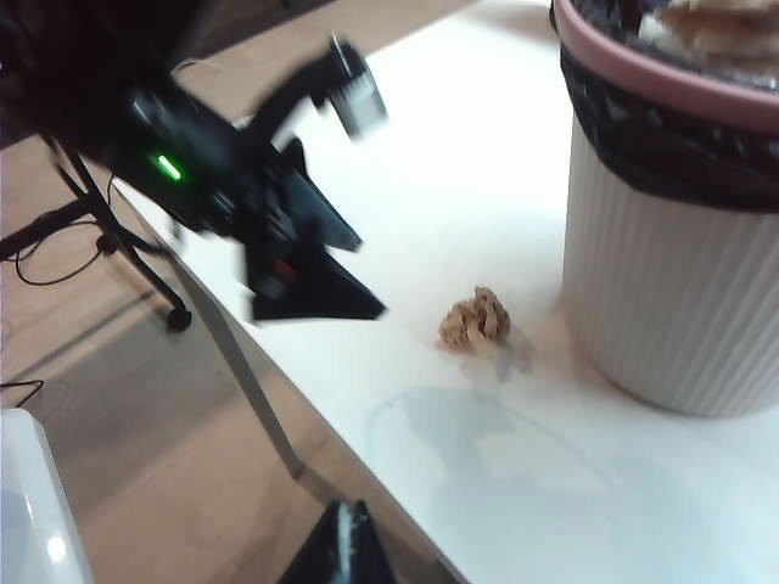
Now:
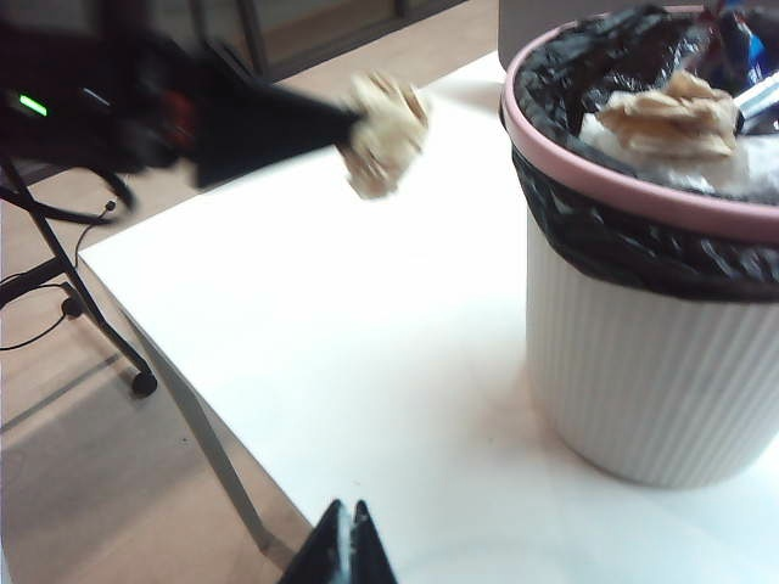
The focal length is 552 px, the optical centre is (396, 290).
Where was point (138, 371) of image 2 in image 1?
[172, 307]
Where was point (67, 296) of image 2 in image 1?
[101, 233]
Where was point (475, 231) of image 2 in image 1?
[511, 161]
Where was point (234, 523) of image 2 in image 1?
[267, 451]
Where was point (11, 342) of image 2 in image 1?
[49, 277]
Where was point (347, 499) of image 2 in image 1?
[380, 420]
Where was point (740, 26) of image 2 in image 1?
out of view
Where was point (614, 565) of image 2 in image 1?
[646, 488]
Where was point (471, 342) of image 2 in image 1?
[506, 272]
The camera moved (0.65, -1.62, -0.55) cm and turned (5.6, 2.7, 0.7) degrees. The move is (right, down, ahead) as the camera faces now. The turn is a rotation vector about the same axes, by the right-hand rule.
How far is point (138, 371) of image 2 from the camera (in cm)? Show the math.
In image 1: (172, 307)
Lens distortion: small
Without the rotation = (172, 307) rotated by (-5.6, -2.7, -0.7) degrees = (140, 365)
Parallax in y = 365 − 371 = -6 px, too small to triangulate
Depth by eye ≈ 155.2 cm
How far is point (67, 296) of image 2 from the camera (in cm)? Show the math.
In image 1: (101, 233)
Lens distortion: small
Without the rotation = (101, 233) rotated by (-5.6, -2.7, -0.7) degrees = (68, 290)
Parallax in y = 290 − 296 = -6 px, too small to triangulate
Depth by eye ≈ 182.4 cm
